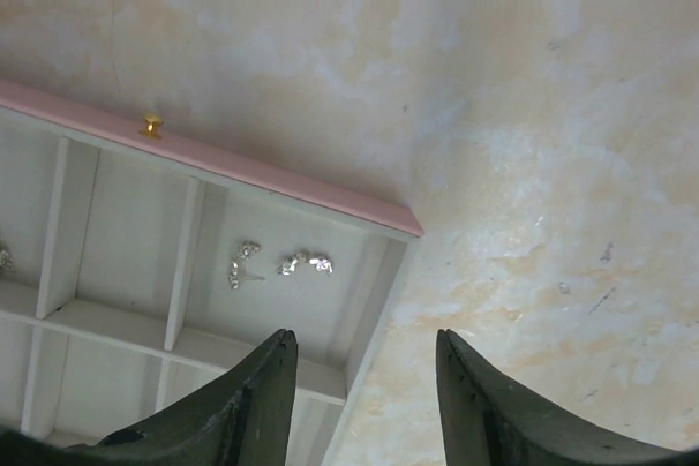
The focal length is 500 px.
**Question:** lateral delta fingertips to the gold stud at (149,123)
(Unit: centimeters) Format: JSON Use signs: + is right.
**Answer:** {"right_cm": -8.1}

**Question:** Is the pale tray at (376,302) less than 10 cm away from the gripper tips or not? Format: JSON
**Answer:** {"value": true}

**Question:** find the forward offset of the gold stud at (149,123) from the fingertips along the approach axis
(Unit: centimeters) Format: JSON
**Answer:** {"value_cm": 8.2}

